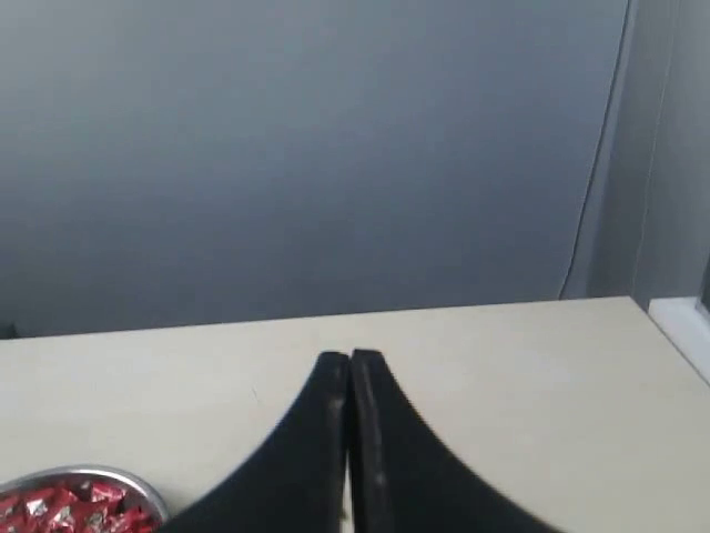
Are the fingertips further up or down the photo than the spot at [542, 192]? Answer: The fingertips are further down in the photo.
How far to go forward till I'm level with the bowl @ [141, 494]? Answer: Only counting the approach direction, the bowl is forward of the fingertip plane by 26.5 centimeters.
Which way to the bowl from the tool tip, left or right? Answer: From the hand's current position, the bowl is to the left.
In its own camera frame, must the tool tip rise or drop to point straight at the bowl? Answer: Aiming the end effector at the bowl requires, in the camera image, a move down.
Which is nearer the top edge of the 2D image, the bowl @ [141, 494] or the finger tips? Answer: The finger tips are nearer the top of the 2D image than the bowl @ [141, 494].
